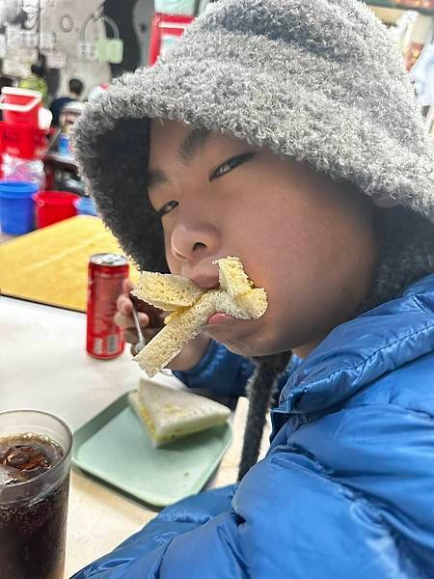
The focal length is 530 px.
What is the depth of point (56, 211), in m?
1.945
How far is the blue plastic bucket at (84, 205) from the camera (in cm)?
202.1
